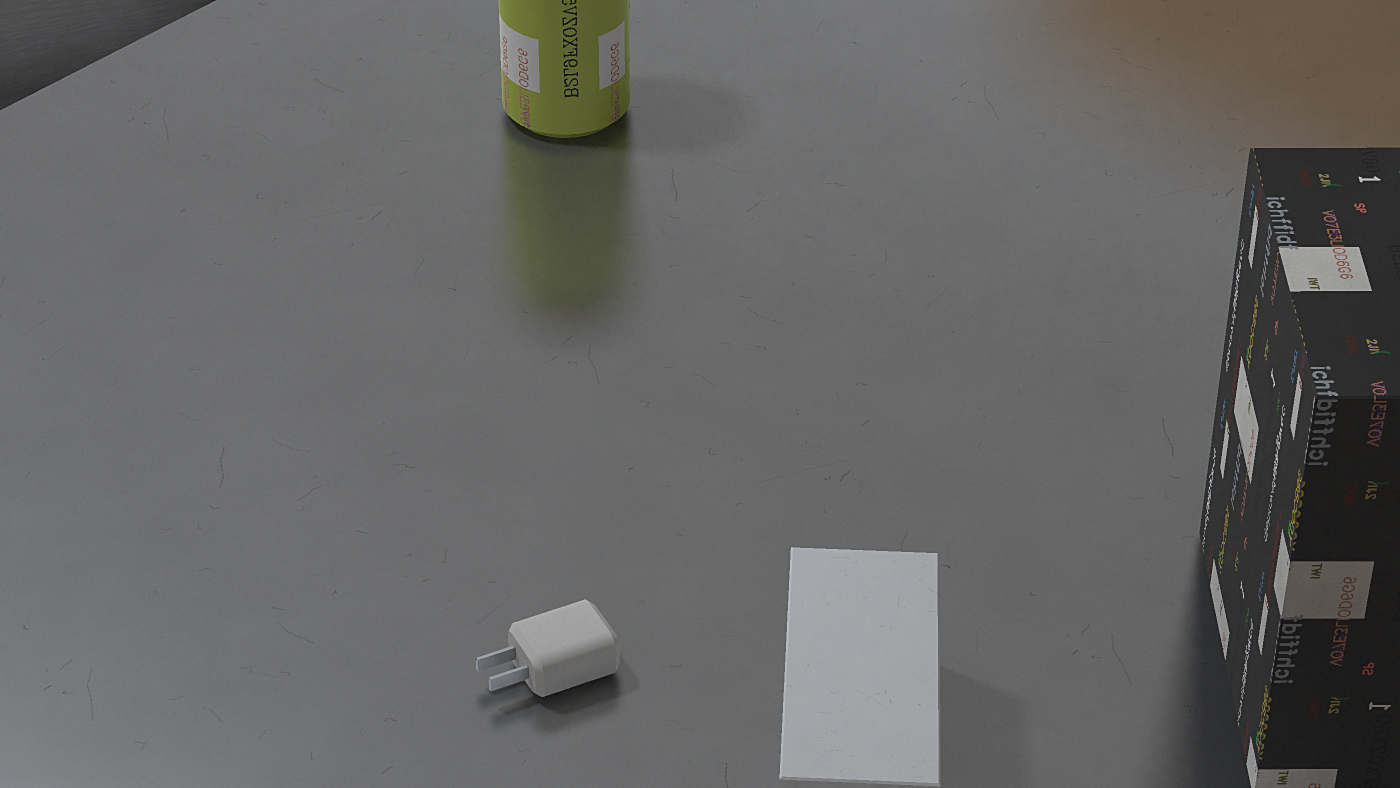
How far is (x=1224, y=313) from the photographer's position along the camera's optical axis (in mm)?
1503

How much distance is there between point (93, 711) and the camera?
1.29 meters

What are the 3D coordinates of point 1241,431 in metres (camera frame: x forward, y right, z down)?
(1.278, 0.213, 0.015)

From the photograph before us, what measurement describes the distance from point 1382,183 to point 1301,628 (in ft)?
0.57

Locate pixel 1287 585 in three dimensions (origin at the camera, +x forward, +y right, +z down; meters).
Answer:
(1.187, 0.215, 0.070)

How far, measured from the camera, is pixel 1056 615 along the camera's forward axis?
133.8cm

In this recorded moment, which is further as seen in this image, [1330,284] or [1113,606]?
[1113,606]

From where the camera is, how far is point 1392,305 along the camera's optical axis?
117.6 centimetres

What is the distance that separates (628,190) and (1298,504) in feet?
1.65

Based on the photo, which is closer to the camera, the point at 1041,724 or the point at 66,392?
the point at 1041,724

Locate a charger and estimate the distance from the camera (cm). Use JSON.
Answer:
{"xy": [556, 650], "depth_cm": 128.8}

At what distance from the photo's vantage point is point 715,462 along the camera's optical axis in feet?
4.64

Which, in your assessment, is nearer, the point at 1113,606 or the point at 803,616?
the point at 803,616

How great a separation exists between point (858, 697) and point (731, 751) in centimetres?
8.1

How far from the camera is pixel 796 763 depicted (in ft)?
3.89

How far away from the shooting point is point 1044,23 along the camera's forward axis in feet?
5.59

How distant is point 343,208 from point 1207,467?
43.8 centimetres

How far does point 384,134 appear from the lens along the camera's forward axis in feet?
5.30
